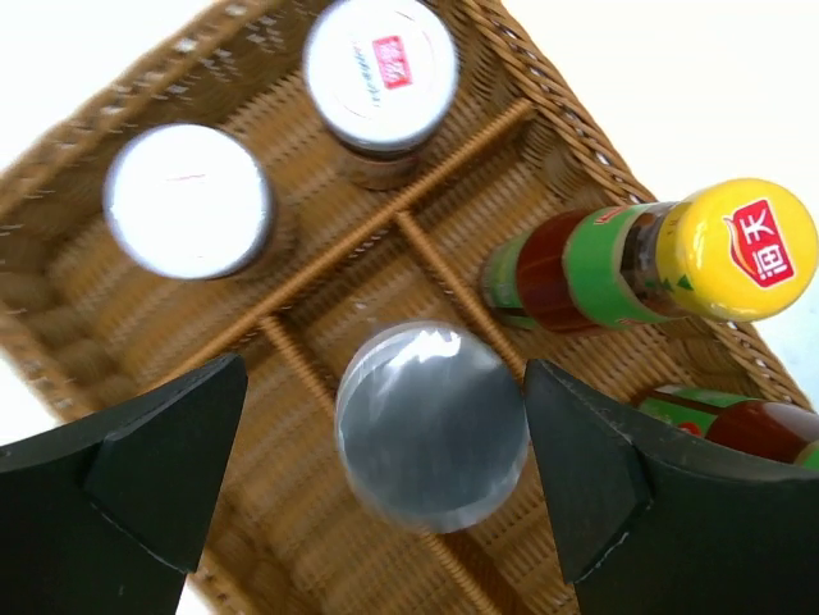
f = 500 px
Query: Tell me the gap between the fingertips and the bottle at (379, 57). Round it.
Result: 13 cm.
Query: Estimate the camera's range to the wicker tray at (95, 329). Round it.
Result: 29 cm.
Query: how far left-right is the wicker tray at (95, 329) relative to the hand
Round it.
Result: 17 cm left.
